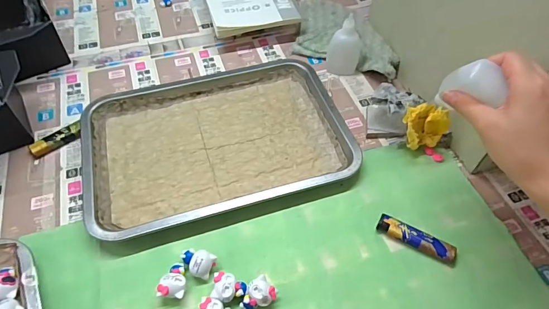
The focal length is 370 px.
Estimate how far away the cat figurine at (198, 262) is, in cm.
36.5
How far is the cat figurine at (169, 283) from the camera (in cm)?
35.4
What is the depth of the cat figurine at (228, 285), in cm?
35.1
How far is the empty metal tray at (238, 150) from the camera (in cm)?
45.9
